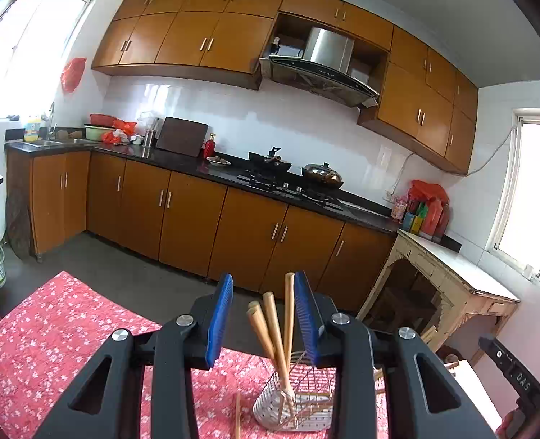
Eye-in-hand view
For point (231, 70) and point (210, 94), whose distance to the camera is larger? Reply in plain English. Depth comparison of point (231, 70) and point (210, 94): the farther is point (210, 94).
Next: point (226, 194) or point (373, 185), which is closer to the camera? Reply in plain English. In this photo, of point (226, 194) and point (373, 185), the one closer to the camera is point (226, 194).
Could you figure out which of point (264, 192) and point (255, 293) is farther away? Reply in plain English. Between point (255, 293) and point (264, 192), the one that lies farther from the camera is point (255, 293).
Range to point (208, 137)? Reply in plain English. From the viewpoint of this photo, point (208, 137) is 1.75 metres away.
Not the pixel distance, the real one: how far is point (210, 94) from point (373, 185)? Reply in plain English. Point (373, 185) lies at a distance from point (210, 94) of about 1.64 metres.
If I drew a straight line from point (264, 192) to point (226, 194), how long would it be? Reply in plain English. From point (264, 192) to point (226, 194) it is 0.23 metres.
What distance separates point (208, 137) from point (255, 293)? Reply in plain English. The Euclidean distance from point (208, 137) to point (255, 293) measures 1.32 metres.
